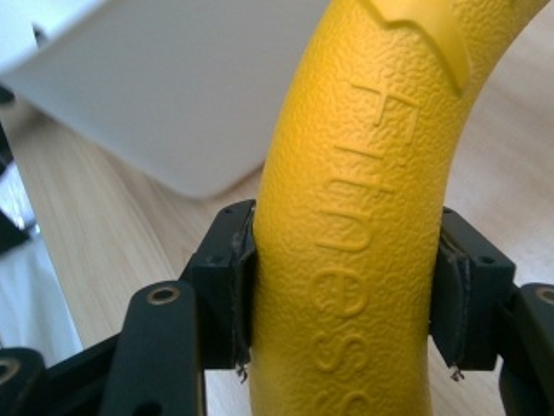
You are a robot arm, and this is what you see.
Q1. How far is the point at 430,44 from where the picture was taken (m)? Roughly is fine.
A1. 0.06

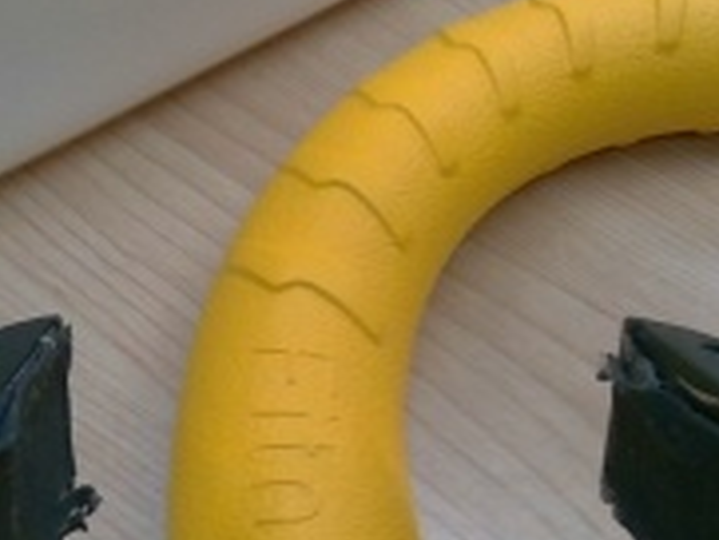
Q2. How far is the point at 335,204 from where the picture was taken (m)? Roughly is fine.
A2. 0.16

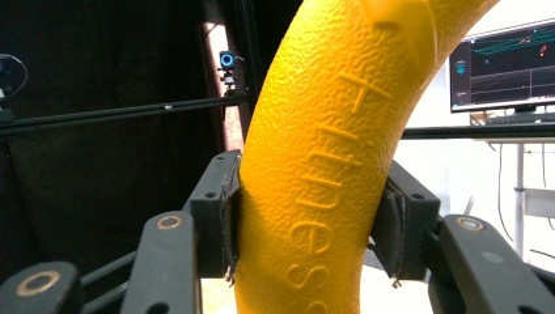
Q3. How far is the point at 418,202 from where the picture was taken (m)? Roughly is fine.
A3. 0.07

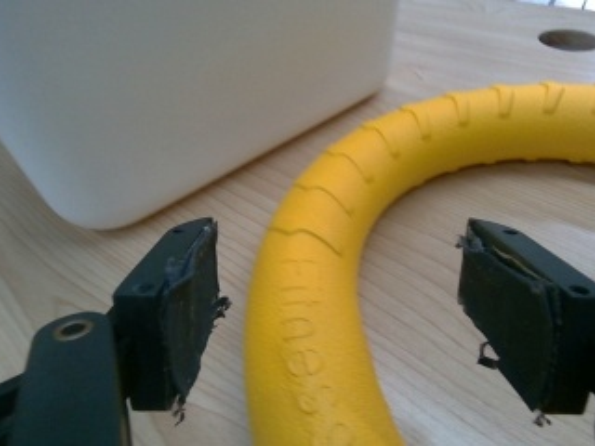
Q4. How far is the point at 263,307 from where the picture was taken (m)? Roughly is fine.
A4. 0.13

